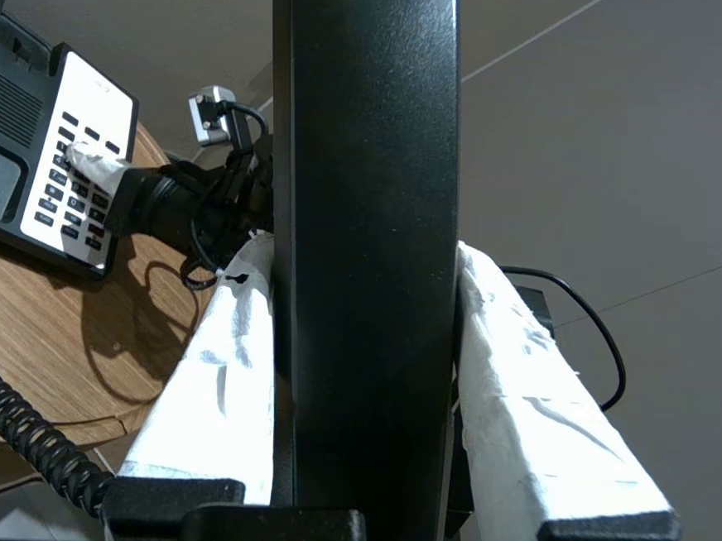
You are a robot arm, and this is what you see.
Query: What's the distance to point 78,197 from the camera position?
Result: Maybe 17.2 in.
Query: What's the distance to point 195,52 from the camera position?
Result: Maybe 30.7 in.
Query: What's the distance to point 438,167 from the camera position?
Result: Maybe 4.6 in.
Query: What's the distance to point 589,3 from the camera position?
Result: Maybe 40.3 in.
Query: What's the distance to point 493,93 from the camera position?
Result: Maybe 42.6 in.
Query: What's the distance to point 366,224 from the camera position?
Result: Maybe 4.6 in.
